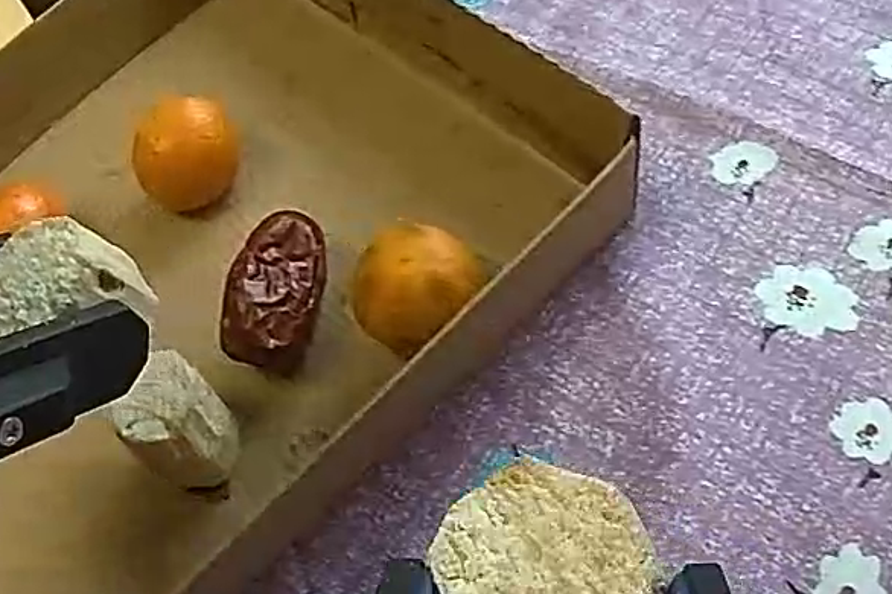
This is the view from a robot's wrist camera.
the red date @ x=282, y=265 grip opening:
26 millimeters
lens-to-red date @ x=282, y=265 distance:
242 millimeters
